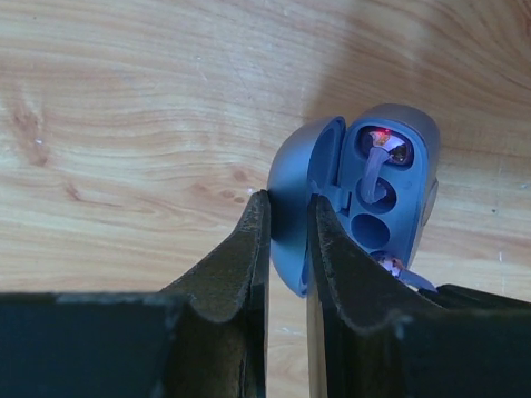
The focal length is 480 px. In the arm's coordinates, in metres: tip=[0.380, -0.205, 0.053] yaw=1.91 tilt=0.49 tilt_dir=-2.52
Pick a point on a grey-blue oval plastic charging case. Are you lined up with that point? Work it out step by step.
Grey-blue oval plastic charging case: pixel (317, 167)
Where the gripper would land: (307, 153)
Gap right in the picture ≈ 0.008 m
Gap up in the picture ≈ 0.016 m, ignoring height (the point only appears below the landing spot because of the viewpoint)
Picture right, in the arm's axes = (cos(yaw), sin(yaw)) = (cos(1.91), sin(1.91)) = (-0.333, 0.943)
Picture up, in the arm's axes = (-sin(yaw), cos(yaw)) = (-0.943, -0.333)
Move = gap right × picture right + gap up × picture up = 0.008 × (-0.333, 0.943) + 0.016 × (-0.943, -0.333) = (-0.018, 0.002) m
Target = tip + move = (0.380, -0.205) + (-0.018, 0.002) = (0.362, -0.203) m
Distance to move = √((-0.018)² + 0.002²) = 0.018 m
Lined up (within 0.02 m)? 0.018 < 0.02, so yes
